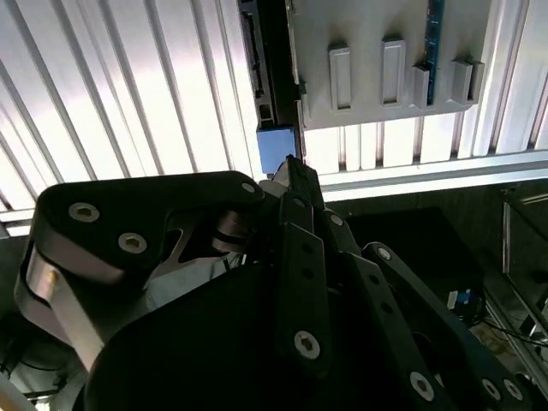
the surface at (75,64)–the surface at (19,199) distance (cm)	19.1
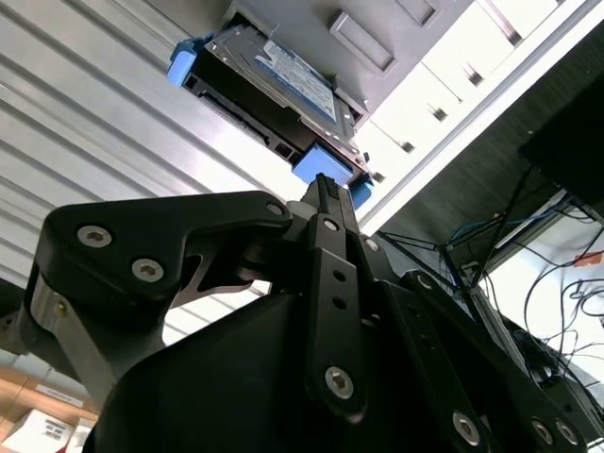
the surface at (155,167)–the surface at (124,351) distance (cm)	32.3
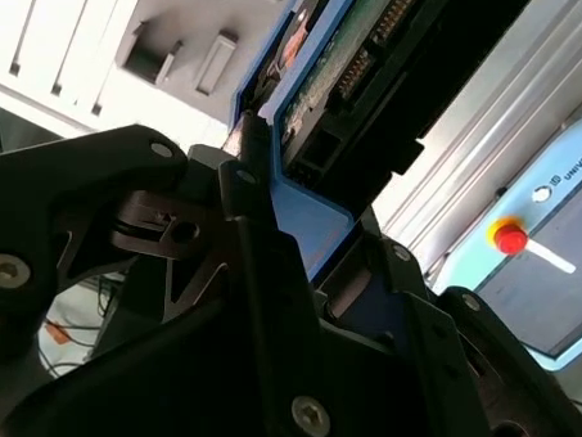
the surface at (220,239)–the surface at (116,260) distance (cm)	2.3
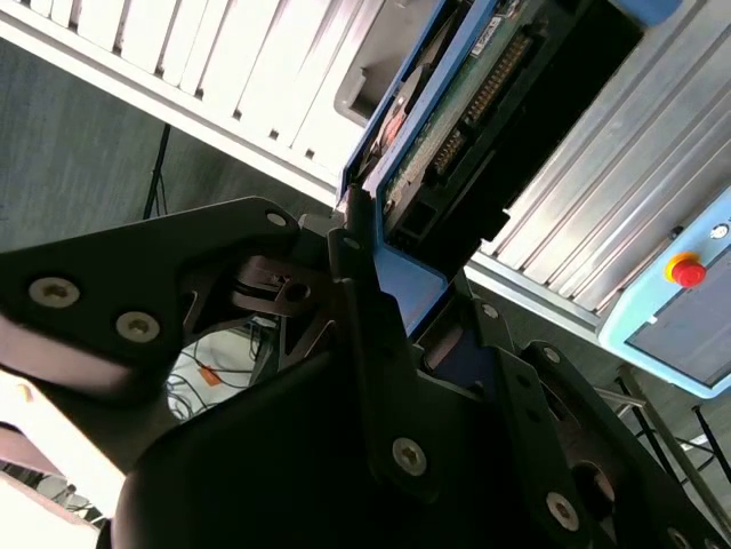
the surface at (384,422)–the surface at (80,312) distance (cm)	5.0
